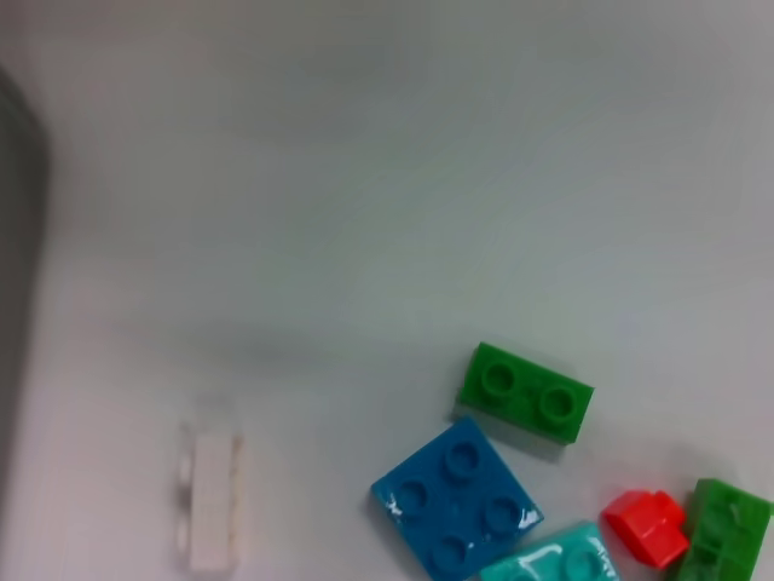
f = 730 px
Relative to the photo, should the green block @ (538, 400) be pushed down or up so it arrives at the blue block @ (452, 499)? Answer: down
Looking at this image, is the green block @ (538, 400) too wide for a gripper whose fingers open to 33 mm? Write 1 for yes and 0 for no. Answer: 0
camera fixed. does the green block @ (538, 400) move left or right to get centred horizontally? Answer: left
